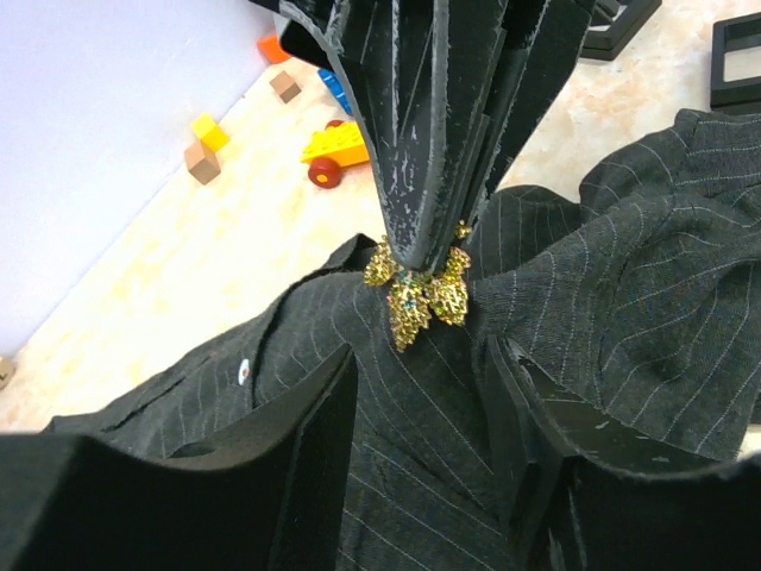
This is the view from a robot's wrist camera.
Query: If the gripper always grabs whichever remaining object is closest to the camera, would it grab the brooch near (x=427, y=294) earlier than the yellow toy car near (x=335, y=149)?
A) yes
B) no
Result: A
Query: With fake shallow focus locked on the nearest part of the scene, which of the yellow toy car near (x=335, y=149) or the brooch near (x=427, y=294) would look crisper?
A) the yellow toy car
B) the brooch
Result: B
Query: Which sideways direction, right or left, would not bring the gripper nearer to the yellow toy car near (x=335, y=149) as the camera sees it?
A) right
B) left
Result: A
